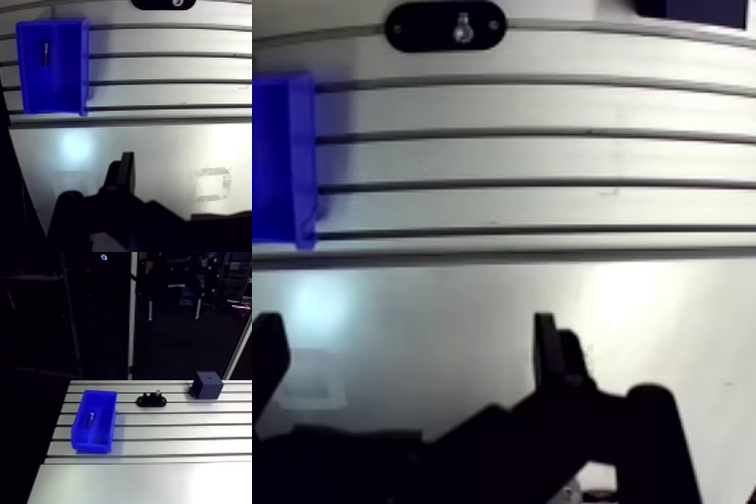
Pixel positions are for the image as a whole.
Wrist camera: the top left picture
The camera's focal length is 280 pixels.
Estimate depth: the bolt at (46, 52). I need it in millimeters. roughly 447 mm
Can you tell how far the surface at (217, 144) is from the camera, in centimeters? roughly 53.1 cm
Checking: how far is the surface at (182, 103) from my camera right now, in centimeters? roughly 50.0 cm
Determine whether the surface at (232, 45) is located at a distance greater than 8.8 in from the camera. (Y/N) Y
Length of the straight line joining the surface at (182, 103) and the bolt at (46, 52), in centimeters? roughly 26.1 cm
